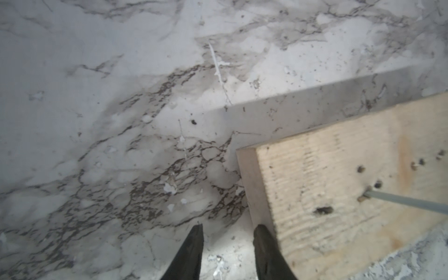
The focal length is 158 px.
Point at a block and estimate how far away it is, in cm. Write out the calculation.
Location: (339, 194)
Edge pixels: (340, 122), (379, 259)
Span in the image = sqrt((379 - 340)^2 + (259 - 122)^2) = 142 px
Physical span: about 8.2 cm
Distance from the camera = focal length * physical span / span in the image = 158 * 8.2 / 142 = 9.1 cm
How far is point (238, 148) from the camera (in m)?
0.114
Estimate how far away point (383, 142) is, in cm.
10.4
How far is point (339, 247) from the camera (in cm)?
8.9
